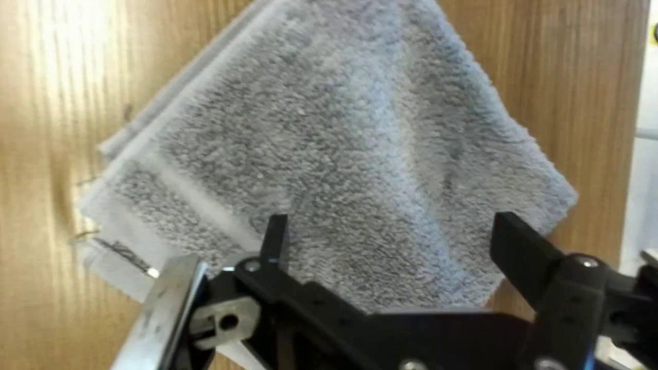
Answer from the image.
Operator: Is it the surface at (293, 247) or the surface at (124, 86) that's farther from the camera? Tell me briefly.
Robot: The surface at (293, 247) is the more distant one.
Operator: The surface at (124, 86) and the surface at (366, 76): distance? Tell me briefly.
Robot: Best guess: 10 cm.
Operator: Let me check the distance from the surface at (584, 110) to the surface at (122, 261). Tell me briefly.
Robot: Just about 24 cm.
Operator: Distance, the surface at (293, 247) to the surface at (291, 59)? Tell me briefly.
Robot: The distance is about 8 cm.
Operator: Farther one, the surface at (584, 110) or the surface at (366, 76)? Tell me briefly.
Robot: the surface at (584, 110)
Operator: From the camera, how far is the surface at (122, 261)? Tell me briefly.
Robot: Roughly 15 cm from the viewpoint.
